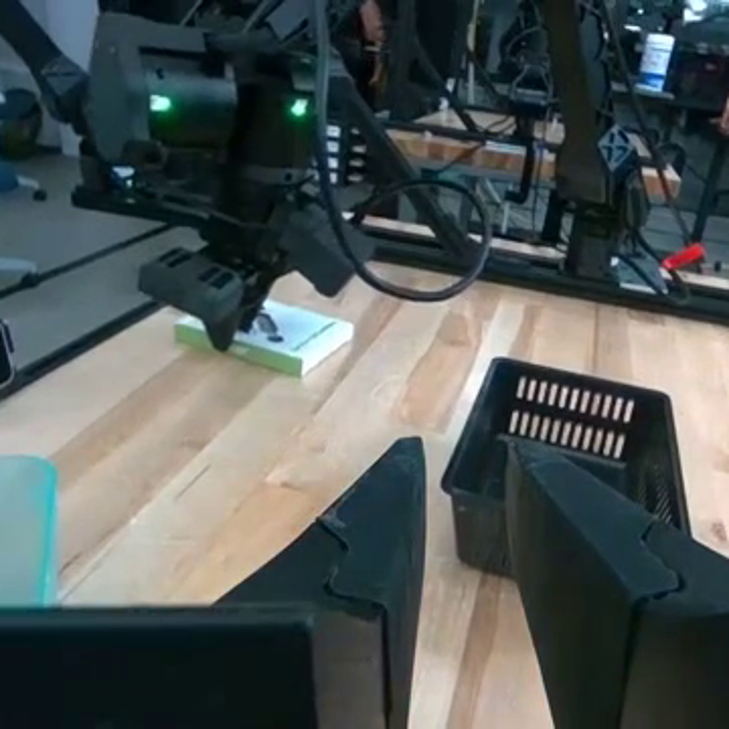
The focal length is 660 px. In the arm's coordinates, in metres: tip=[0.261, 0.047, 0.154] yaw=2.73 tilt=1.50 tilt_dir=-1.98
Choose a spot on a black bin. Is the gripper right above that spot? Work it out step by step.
Black bin: at (602, 418)
Spot straight below the gripper: below the image
Offset right in the image ≈ 0.116 m
Offset up in the image ≈ 0.277 m
Image right, in the arm's axes = (cos(yaw), sin(yaw)) = (cos(2.73), sin(2.73)) = (-0.916, 0.400)
Image up, in the arm's axes = (-sin(yaw), cos(yaw)) = (-0.400, -0.916)
Move = offset right · image right + offset up · image up = 0.116 · (-0.916, 0.400) + 0.277 · (-0.400, -0.916) = (-0.217, -0.207) m
Goal = tip + move = (0.261, 0.047) + (-0.217, -0.207) = (0.044, -0.160) m
Distance to move = √((-0.217)² + (-0.207)²) = 0.300 m
Lined up (within 0.02 m)? 0.300 ≥ 0.02, so no
